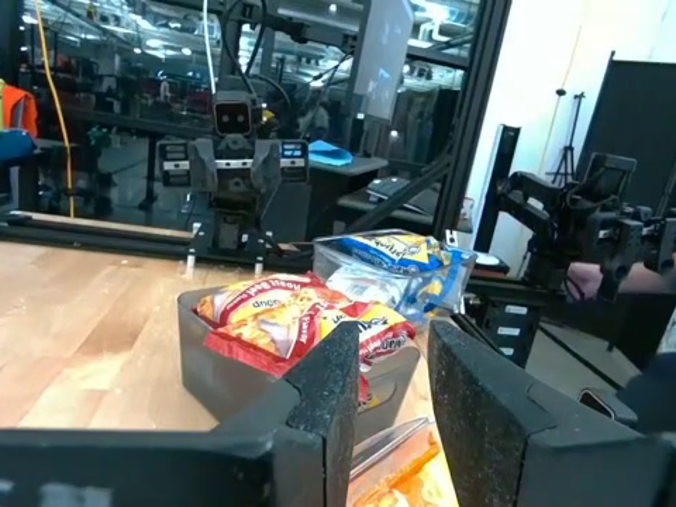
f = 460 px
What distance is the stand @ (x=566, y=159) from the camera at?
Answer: The stand @ (x=566, y=159) sits about 3.05 metres away.
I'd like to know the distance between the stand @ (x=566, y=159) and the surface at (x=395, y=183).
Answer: About 2.21 metres, straight-line.
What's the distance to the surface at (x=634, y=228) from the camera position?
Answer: Close to 0.68 metres.
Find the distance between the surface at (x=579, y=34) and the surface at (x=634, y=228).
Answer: About 2.85 metres, straight-line.
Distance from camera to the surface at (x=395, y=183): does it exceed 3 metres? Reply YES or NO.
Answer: NO.
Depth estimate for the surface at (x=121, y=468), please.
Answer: It's 0.04 metres away.
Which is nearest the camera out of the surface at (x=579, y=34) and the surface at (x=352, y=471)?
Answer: Closer: the surface at (x=352, y=471)
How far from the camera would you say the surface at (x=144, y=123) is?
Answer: Estimated at 3.36 metres.
